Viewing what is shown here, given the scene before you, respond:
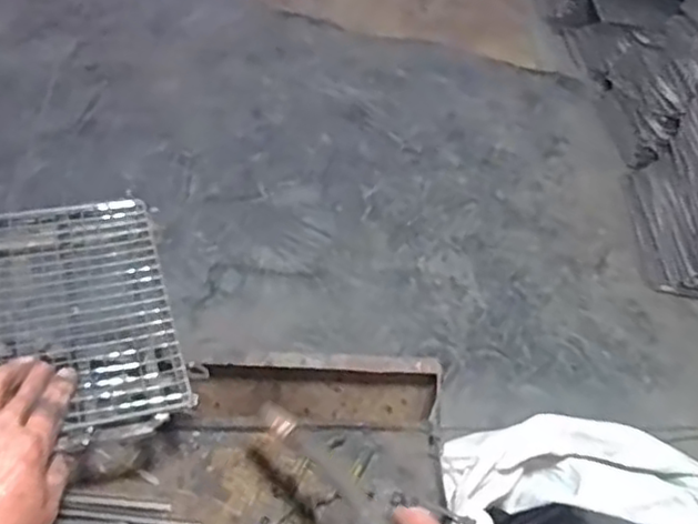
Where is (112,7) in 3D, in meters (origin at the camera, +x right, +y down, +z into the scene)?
(-0.653, -0.696, 2.002)

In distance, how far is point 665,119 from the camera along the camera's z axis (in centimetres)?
167.2

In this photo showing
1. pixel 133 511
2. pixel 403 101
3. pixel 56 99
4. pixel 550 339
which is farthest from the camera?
pixel 403 101

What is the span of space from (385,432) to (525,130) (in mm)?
1239

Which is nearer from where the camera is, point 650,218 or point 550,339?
point 550,339

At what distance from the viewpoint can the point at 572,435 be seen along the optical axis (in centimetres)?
87.0

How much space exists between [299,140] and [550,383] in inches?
30.43

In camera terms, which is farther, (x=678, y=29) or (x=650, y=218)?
(x=678, y=29)

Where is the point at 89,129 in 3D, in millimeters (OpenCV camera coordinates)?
(-589, -298, 1636)

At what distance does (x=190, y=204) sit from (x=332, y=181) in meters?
0.312

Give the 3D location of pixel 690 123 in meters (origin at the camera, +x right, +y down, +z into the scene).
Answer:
(0.694, -0.284, 1.592)

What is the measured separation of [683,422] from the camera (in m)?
1.255

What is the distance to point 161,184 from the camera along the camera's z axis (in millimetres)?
1520

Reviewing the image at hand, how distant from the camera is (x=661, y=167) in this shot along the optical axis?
1.670 meters

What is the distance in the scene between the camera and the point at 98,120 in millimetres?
1659

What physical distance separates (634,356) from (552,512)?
419 millimetres

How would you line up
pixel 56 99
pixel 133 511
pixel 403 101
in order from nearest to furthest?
1. pixel 133 511
2. pixel 56 99
3. pixel 403 101

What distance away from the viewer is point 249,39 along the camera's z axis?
6.516 ft

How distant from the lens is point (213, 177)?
1567 millimetres

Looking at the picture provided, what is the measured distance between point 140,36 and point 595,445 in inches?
61.65

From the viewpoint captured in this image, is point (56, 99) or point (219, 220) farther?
point (56, 99)

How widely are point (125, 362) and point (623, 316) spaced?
107.6 centimetres

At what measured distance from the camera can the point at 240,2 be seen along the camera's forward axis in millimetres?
2097
